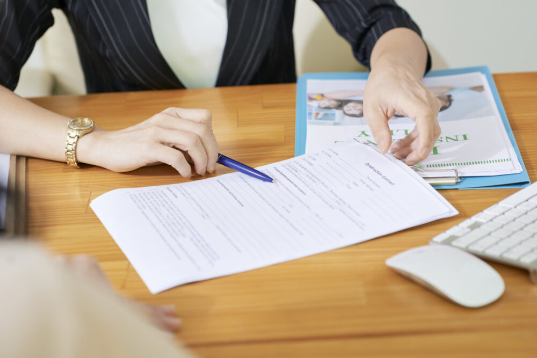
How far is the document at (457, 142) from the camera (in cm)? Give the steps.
Edges: (306, 123), (504, 125)
True size ≈ 21.9 cm
Size in the image = √((504 - 306)² + (125 - 123)²) = 198 px
Focal length ≈ 1270 px
Depth = focal length · true size / size in the image = 1270 · 21.9 / 198 = 140.5 cm
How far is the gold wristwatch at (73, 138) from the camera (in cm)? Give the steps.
Edges: (85, 117), (68, 164)
True size ≈ 5.4 cm
Size in the image = √((85 - 68)² + (164 - 117)²) = 50 px
Depth = focal length · true size / size in the image = 1270 · 5.4 / 50 = 137.2 cm
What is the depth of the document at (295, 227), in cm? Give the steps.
Edges: (117, 245), (415, 173)
True size ≈ 29.4 cm
Size in the image = √((415 - 117)² + (245 - 173)²) = 307 px
Depth = focal length · true size / size in the image = 1270 · 29.4 / 307 = 121.6 cm
